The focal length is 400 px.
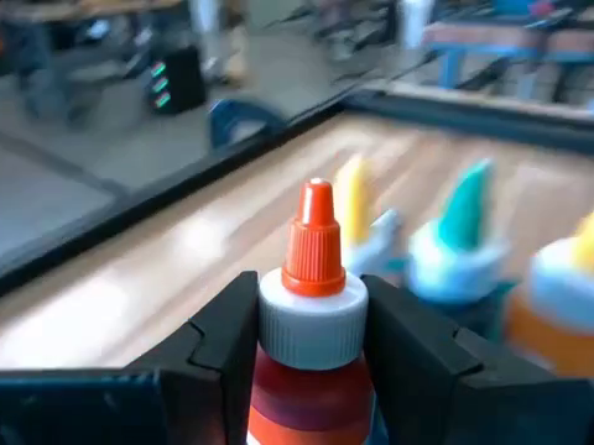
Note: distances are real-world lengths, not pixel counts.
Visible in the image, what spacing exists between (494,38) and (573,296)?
142.3 centimetres

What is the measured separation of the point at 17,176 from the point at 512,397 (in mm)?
2884

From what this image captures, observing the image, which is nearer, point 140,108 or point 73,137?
point 73,137

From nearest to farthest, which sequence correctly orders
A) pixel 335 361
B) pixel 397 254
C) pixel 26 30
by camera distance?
1. pixel 335 361
2. pixel 397 254
3. pixel 26 30

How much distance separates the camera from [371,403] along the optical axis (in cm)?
10.1

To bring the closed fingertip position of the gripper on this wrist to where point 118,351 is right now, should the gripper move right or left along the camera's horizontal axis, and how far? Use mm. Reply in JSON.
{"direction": "left", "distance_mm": 101}

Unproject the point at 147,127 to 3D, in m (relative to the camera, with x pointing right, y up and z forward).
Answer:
(-1.164, 0.737, 3.078)

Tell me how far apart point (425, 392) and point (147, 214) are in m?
0.291

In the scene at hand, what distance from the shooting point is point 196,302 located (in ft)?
0.790

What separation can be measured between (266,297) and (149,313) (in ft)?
0.544

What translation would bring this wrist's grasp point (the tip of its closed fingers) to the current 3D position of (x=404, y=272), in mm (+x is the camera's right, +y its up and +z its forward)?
(31, 3, 29)

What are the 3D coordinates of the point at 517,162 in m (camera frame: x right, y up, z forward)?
(0.227, 0.062, 0.419)

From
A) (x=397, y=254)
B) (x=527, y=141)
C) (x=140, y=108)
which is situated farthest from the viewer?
(x=140, y=108)

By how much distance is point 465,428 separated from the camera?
60 millimetres

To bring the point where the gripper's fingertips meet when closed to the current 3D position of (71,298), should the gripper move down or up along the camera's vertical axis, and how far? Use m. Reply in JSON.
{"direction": "down", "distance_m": 0.027}

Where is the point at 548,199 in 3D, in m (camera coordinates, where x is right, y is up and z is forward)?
(0.217, 0.020, 0.352)

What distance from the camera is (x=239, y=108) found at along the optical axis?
0.458 meters

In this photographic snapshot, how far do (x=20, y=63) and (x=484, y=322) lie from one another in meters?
3.947

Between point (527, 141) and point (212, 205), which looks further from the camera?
point (527, 141)

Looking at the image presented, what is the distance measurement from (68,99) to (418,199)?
3.496 metres

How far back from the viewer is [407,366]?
7.9 cm

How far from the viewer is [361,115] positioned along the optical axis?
549 millimetres

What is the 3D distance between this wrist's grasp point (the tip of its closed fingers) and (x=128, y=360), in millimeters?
143

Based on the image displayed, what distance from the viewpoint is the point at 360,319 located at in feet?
0.306

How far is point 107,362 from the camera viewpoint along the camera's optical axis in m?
0.203

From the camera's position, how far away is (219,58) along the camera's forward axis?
13.922 feet
